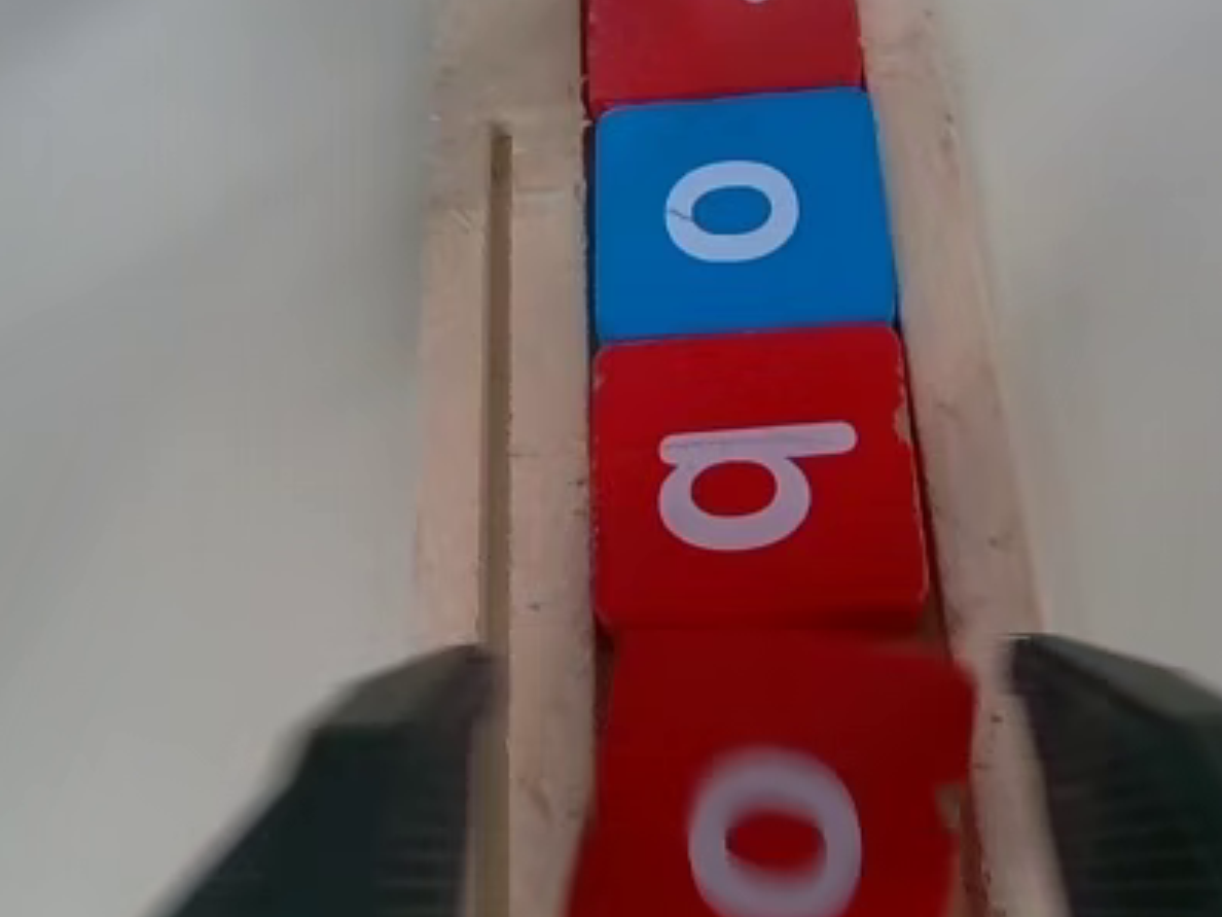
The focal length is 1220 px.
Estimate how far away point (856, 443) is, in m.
0.115
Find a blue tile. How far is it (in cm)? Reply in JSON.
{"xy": [735, 208], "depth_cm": 12.8}
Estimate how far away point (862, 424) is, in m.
0.115
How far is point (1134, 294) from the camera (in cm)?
14.1
